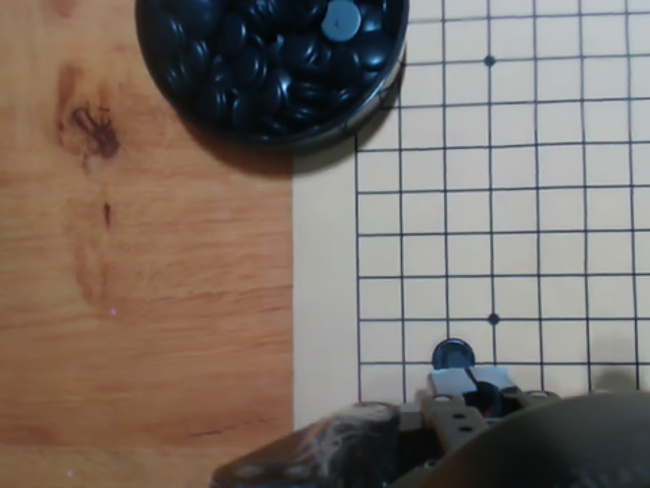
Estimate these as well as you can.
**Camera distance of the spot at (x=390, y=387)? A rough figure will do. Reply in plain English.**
I'd estimate 13 inches.

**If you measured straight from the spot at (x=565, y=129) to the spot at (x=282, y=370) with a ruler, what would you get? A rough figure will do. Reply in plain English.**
I get 8 inches.

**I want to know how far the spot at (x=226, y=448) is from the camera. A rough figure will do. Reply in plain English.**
Approximately 13 inches.

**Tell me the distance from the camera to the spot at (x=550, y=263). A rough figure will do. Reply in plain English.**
Somewhere near 12 inches.

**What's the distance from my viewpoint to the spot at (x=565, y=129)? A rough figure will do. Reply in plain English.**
I'd estimate 12 inches.

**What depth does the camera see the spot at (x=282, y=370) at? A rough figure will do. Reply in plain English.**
Its depth is about 13 inches.

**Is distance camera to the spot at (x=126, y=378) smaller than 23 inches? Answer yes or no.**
yes

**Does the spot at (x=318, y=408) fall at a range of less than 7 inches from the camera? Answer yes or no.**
no

